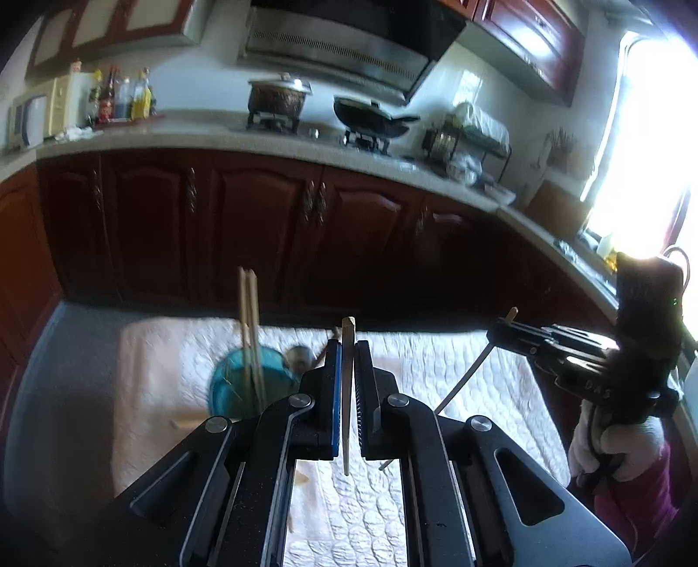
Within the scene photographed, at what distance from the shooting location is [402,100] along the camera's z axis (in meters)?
1.146

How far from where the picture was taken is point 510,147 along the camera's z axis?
4.034 ft

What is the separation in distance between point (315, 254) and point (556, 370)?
93.1 cm

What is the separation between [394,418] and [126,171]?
0.996 metres

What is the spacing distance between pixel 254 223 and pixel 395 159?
0.585m

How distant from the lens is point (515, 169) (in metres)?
1.334

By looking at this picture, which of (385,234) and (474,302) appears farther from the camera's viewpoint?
(474,302)

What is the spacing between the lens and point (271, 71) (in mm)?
942

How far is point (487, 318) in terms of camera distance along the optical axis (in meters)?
1.080

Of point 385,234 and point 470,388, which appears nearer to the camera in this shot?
point 470,388

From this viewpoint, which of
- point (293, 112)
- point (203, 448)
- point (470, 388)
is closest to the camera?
point (203, 448)

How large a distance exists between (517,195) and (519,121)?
1.772 feet

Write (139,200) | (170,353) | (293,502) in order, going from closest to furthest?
(293,502)
(170,353)
(139,200)

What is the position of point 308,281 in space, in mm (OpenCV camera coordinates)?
(-146, -19, 1076)

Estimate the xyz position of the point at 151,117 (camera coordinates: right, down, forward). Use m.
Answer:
(-0.843, -0.733, 0.766)

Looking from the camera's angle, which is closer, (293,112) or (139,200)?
(139,200)

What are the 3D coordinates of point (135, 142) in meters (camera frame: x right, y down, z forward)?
(-0.649, -0.444, 0.553)

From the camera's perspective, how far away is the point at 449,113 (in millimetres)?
1208

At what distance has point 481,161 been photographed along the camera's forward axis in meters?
1.438

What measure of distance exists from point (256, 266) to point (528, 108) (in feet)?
6.499

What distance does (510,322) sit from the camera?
171mm

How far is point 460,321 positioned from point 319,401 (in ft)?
4.257

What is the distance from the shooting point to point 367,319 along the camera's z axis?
1294mm
